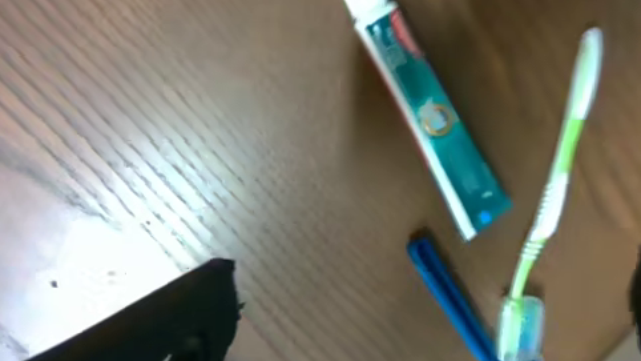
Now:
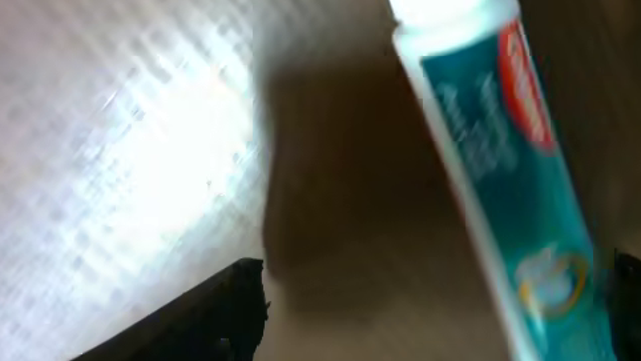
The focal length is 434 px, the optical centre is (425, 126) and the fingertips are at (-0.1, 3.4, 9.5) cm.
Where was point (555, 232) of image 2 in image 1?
[429, 92]
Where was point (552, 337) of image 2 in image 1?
[442, 149]
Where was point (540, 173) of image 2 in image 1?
[417, 65]
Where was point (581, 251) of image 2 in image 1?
[445, 105]
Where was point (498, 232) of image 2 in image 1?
[405, 92]
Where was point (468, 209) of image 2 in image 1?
[390, 83]
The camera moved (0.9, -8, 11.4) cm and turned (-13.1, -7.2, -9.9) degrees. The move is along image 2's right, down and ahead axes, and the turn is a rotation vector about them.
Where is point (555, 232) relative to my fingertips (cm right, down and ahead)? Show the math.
Match in image 1: (429, 92)
Lens distortion: small
Without the rotation = (429, 92) rotated by (13.1, 7.2, 9.9) degrees = (500, -6)
Disparity in y = -6 - 232 = -238 px
Pixels from centre = -6 - 126 = -132 px
Depth = (focal length · move down - pixels from centre · move ahead) / disparity = (434 · (-8) - (-132) · 11.4) / (-238) = (-3472 - (-1504.8)) / (-238) = -1967.2 / (-238) = 8.3 cm
Right of the camera = (x - centre x) · depth / focal length = (555 - 425) · 8.3 / 434 = 2.5 cm
Down from the camera = (y - centre y) · depth / focal length = (232 - 126) · 8.3 / 434 = 2.0 cm
From the fingertips = (right, down, depth) - fingertips = (2.5, 2.0, 8.3) - (-0.1, 3.4, 9.5) = (2.6, -1.4, -1.2) cm
Is that point where the fingertips would close? maybe
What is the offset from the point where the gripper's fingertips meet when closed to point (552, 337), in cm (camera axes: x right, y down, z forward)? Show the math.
Match in image 1: (442, 149)
Lens distortion: small
Without the rotation = (442, 149) rotated by (13.1, 7.2, 9.9) degrees = (502, 56)
Disparity in y = 56 - 337 = -281 px
Pixels from centre = 56 - 126 = -70 px
Depth = (focal length · move down - pixels from centre · move ahead) / disparity = (434 · (-8) - (-70) · 11.4) / (-281) = (-3472 - (-798)) / (-281) = -2674 / (-281) = 9.5 cm
Right of the camera = (x - centre x) · depth / focal length = (552 - 425) · 9.5 / 434 = 2.8 cm
Down from the camera = (y - centre y) · depth / focal length = (337 - 126) · 9.5 / 434 = 4.6 cm
From the fingertips = (right, down, depth) - fingertips = (2.8, 4.6, 9.5) - (-0.1, 3.4, 9.5) = (2.9, 1.2, 0.0) cm
Is that point where the fingertips would close? maybe
